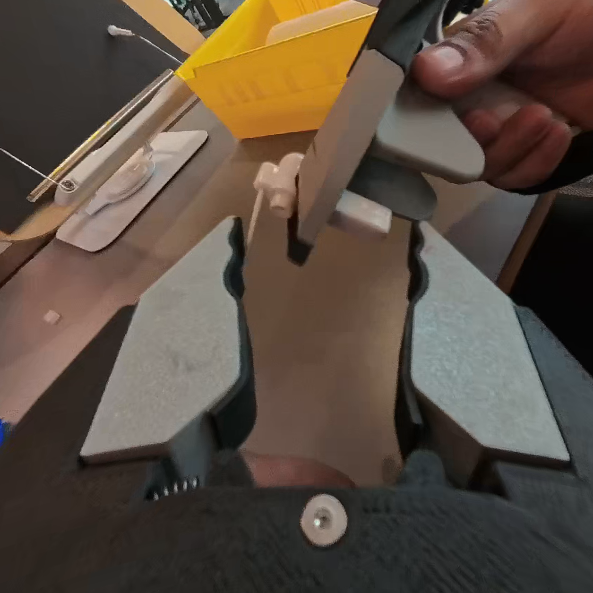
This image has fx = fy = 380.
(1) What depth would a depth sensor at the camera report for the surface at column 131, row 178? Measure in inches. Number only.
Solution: 21.3
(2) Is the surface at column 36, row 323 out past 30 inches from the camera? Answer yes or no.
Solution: no
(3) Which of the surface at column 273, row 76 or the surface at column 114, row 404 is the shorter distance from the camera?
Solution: surface at column 114, row 404
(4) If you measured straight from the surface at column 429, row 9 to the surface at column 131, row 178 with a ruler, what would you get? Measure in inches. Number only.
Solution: 20.1
